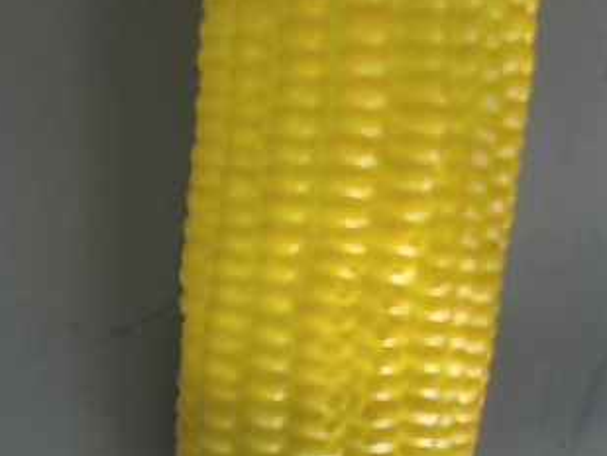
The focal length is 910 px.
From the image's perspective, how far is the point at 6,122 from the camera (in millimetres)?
158

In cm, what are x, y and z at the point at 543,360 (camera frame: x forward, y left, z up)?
(18.0, -4.6, -2.6)

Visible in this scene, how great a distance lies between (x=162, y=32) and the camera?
6.33 inches

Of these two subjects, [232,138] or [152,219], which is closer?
[232,138]

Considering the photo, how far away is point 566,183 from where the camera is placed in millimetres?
176

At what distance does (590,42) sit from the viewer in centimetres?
17.3

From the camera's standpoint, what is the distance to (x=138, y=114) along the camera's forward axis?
162mm

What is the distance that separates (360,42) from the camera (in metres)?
0.122

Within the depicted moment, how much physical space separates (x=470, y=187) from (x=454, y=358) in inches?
0.98

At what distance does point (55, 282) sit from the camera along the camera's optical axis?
0.163 meters

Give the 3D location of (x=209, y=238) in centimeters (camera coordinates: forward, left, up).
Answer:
(13.4, 1.4, -0.2)

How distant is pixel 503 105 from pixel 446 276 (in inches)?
1.00

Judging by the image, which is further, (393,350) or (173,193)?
(173,193)

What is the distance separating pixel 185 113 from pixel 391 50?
53 millimetres

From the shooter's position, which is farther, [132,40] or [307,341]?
[132,40]

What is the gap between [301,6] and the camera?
0.123 m

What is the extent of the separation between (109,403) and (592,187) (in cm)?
10.0

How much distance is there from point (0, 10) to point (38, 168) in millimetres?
28

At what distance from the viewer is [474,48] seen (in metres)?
0.124

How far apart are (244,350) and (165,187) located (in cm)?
4.6

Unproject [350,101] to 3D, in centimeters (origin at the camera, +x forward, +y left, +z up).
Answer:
(12.3, -0.6, 1.7)
